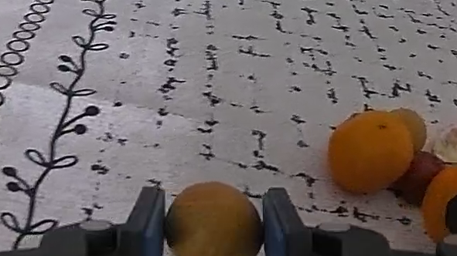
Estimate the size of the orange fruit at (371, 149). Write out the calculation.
Real size ≈ 3.5 cm
Edge pixels: (371, 111), (371, 193)
Apparent size = 193 - 111 = 82 px
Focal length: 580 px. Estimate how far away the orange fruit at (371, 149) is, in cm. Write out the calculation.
Depth = focal length · real size / apparent size = 580 · 3.5 / 82 = 24.8 cm
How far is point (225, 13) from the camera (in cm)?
35.3
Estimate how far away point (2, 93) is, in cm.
23.9
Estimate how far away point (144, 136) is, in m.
0.241
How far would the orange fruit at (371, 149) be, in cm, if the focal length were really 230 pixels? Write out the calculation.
Depth = focal length · real size / apparent size = 230 · 3.5 / 82 = 9.8 cm
